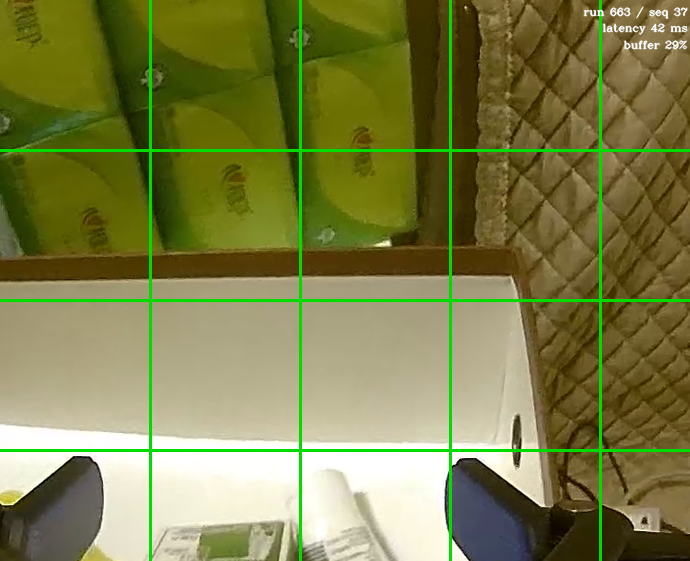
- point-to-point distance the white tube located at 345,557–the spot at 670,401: 491 millimeters
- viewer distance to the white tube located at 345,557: 269 millimeters
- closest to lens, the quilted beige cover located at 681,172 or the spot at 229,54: the spot at 229,54
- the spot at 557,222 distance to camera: 511 millimeters
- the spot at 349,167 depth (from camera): 432 millimeters
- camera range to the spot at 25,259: 284 millimeters
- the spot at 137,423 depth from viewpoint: 348 millimeters
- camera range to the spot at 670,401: 644 millimeters
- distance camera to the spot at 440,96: 481 millimeters
